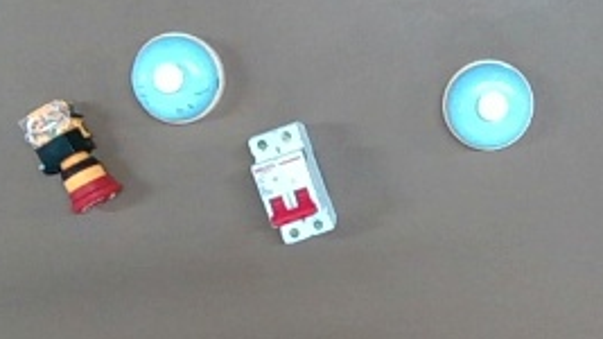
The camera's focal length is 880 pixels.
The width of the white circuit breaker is 0.040m.
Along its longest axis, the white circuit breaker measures 0.076m.
